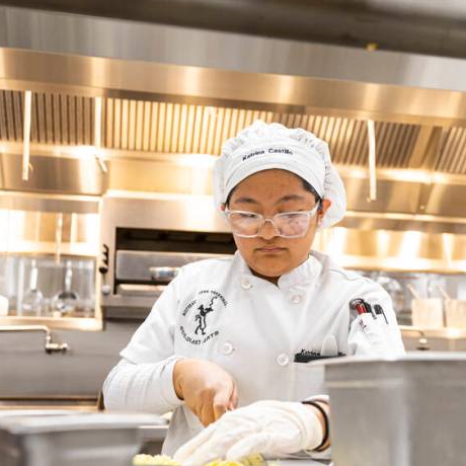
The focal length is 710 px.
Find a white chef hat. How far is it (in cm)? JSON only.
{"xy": [281, 156], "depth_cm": 123.7}
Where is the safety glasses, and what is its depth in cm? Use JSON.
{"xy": [278, 222], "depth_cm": 125.5}
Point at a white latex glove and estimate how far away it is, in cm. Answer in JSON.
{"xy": [254, 434], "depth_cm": 82.6}
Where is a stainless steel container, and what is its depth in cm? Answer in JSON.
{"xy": [431, 442], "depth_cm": 52.7}
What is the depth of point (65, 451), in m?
0.457
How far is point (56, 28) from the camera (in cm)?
111.6
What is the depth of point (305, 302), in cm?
137.5
